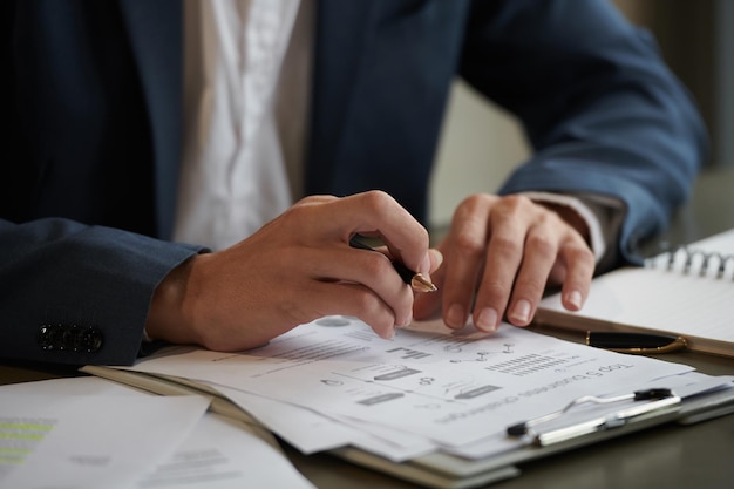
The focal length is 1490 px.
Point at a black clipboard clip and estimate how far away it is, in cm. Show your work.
Pixel: (598, 421)
Endpoints: (509, 435), (678, 396)
Apparent span = sqrt((678 - 509)**2 + (435 - 396)**2) = 173 px
Actual span ~ 9.7 cm
Distance = focal length * actual span / apparent span = 1490 * 9.7 / 173 = 83.5 cm
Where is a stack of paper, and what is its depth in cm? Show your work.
Pixel: (408, 382)
Endpoints: (108, 373), (685, 382)
Apparent span = sqrt((685 - 108)**2 + (382 - 373)**2) = 577 px
Actual span ~ 35.3 cm
Distance = focal length * actual span / apparent span = 1490 * 35.3 / 577 = 91.2 cm
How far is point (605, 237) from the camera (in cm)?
123.9
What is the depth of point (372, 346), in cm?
99.3
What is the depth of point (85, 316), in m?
0.995
